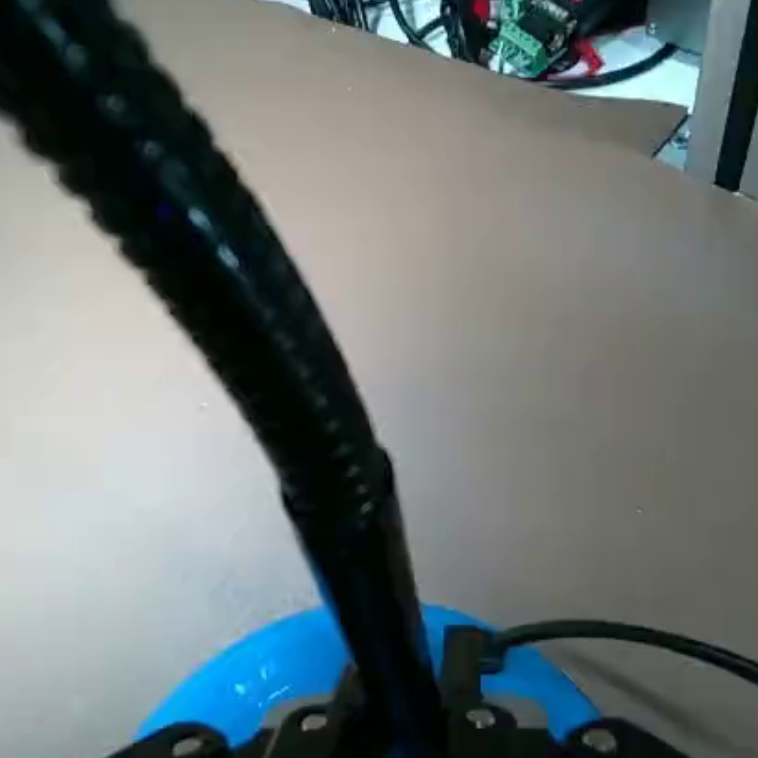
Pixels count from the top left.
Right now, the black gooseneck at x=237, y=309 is 120 millimeters from the gripper tips.
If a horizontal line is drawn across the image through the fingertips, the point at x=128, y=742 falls below it.
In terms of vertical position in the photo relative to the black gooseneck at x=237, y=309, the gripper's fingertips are further down.
